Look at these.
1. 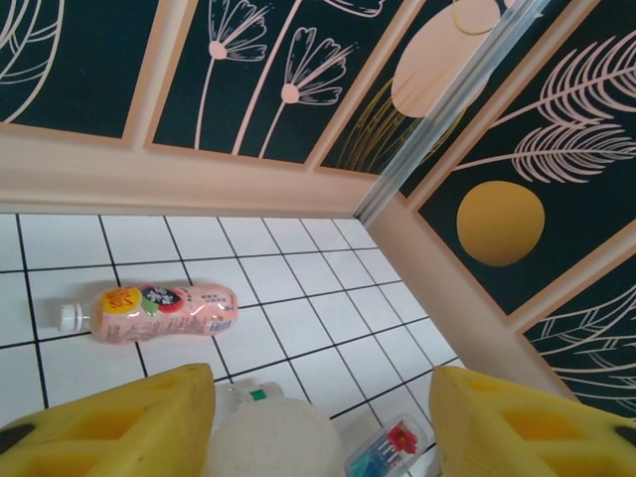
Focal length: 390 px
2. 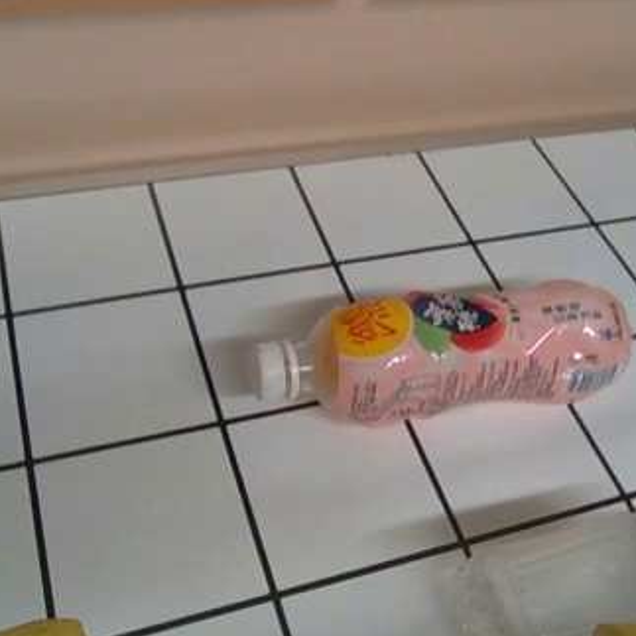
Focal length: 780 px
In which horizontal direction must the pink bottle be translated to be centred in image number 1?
Right.

